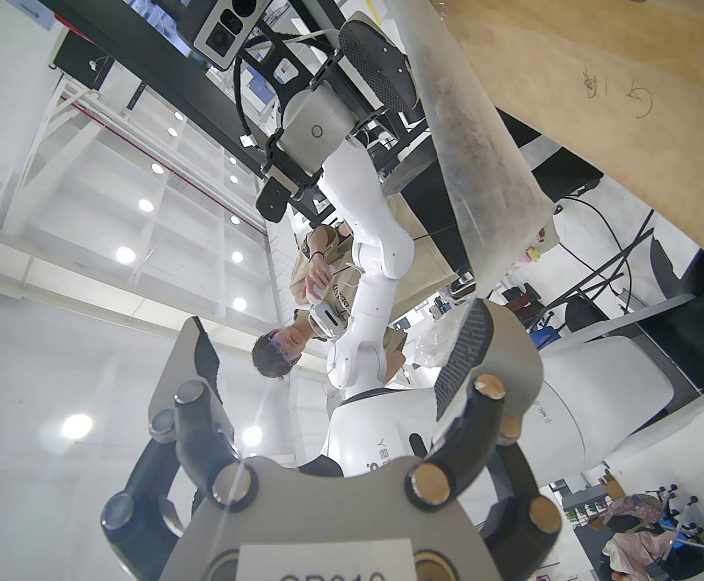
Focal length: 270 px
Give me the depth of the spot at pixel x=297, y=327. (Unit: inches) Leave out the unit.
37

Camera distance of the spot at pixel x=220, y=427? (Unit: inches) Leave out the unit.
3

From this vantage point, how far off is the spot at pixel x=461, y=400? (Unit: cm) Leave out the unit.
7

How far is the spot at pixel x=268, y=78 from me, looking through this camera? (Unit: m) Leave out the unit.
0.23

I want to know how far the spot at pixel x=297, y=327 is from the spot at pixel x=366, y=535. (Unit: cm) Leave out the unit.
92

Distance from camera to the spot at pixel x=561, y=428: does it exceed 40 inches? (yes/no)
No

